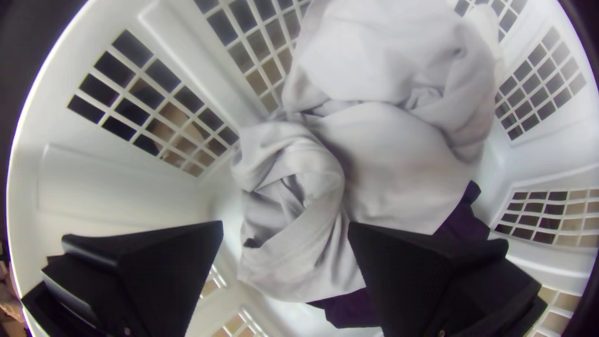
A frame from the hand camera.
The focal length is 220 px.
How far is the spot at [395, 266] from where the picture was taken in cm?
6.4 centimetres
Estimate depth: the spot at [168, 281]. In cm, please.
5.7 centimetres
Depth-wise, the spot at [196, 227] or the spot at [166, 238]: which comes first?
The spot at [166, 238]
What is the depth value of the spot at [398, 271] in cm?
6.3 centimetres
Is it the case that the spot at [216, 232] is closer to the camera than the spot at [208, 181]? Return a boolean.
True
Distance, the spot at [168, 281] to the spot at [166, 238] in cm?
1.5 centimetres
